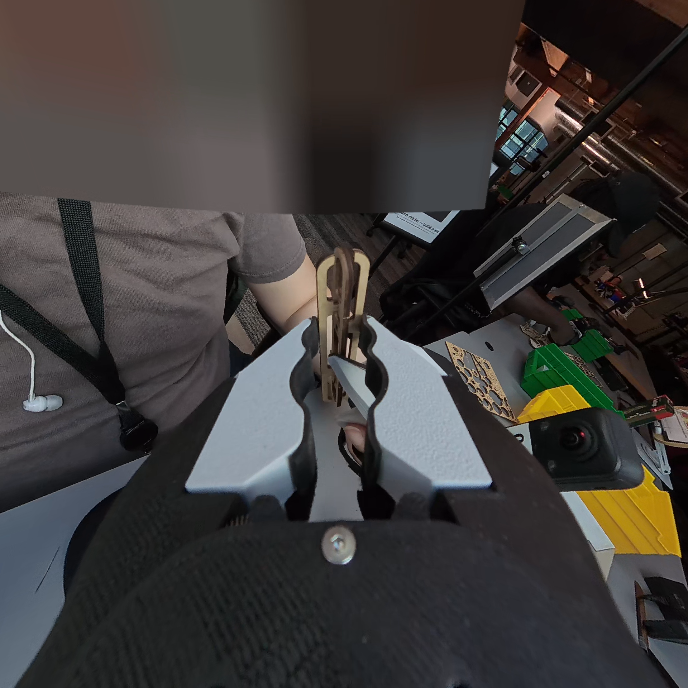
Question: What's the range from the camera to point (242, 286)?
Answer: 22.4 inches

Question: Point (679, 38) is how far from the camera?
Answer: 44.5 inches

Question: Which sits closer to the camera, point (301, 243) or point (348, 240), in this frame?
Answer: point (301, 243)

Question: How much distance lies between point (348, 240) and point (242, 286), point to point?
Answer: 84.0 inches

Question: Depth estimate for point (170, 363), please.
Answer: 12.4 inches

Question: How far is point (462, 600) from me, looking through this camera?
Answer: 1.7 inches

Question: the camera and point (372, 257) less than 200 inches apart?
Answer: yes

